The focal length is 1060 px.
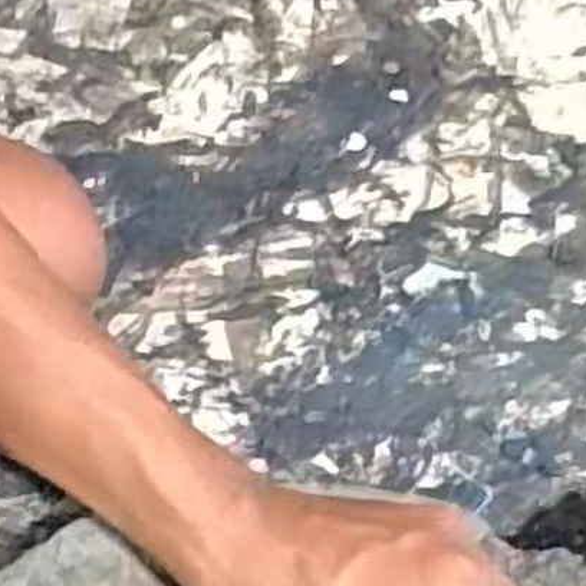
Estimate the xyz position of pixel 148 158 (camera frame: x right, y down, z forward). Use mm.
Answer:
(-84, -78, 610)

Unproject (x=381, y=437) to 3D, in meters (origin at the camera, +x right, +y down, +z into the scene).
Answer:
(0.043, 0.071, 0.541)

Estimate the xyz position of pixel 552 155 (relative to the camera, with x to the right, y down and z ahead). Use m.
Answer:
(0.147, -0.079, 0.614)

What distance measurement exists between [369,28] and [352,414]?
251mm

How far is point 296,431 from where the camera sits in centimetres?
54.2

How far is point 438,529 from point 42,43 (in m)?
0.413

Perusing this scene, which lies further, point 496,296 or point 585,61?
point 585,61

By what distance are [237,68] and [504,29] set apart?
16.6cm

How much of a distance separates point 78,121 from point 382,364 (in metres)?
0.229

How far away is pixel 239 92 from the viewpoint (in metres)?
0.632

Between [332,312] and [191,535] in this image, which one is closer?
[191,535]

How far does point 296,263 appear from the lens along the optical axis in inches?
22.68

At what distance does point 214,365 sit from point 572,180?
0.748 ft

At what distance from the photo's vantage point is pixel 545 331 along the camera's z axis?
567 millimetres

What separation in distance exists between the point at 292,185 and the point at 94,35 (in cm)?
16.1

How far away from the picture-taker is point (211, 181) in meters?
0.609

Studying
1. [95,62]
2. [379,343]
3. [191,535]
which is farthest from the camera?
[95,62]

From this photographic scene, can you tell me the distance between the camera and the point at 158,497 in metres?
0.352

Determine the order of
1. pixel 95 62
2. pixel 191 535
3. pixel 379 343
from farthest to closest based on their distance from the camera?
pixel 95 62 > pixel 379 343 > pixel 191 535

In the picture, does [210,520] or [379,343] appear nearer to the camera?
[210,520]

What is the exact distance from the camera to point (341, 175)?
0.609 m

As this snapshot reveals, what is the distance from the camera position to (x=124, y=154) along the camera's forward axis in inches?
24.04

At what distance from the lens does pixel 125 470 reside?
35.1 centimetres
